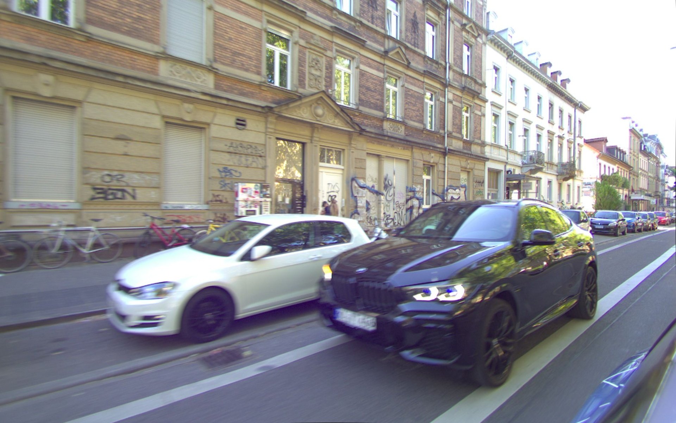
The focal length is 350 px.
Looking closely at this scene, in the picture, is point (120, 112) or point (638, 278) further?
point (120, 112)

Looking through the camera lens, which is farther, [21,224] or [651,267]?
[651,267]

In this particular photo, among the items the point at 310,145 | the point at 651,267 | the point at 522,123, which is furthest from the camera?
the point at 522,123

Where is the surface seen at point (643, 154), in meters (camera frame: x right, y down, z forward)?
(57.43, -9.32, 64.70)

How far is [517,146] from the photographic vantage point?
26.2 m

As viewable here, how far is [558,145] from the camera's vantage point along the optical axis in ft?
107

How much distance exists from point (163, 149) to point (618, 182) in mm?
52313

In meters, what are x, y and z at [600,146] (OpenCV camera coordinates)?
(35.54, -7.79, 46.48)

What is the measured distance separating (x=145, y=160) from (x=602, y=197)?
1943 inches

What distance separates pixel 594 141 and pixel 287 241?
182 feet

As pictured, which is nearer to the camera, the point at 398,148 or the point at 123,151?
the point at 123,151

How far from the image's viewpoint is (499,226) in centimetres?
482

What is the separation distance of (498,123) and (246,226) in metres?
23.3

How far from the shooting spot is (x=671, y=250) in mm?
12920

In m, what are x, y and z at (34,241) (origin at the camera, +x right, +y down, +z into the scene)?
(-6.73, 0.74, 7.86)

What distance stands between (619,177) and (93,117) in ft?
177

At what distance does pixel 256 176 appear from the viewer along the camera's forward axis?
38.1ft

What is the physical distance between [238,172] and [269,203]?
4.47 feet

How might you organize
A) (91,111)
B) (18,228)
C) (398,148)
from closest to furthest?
(18,228) → (91,111) → (398,148)

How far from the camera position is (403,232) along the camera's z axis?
4846 millimetres

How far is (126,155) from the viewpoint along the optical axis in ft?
29.9

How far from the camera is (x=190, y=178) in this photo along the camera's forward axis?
10.5m

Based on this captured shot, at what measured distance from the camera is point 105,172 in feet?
28.9
